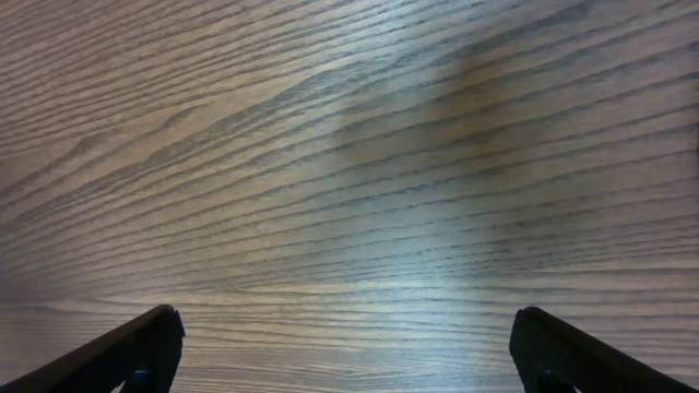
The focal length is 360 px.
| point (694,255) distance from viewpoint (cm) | 16.0 |
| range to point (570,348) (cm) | 7.2 |
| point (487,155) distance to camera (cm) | 16.5 |
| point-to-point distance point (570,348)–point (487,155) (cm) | 10.7 |
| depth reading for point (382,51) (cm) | 15.8 |
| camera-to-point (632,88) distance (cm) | 14.1 |
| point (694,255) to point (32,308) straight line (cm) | 46.7 |
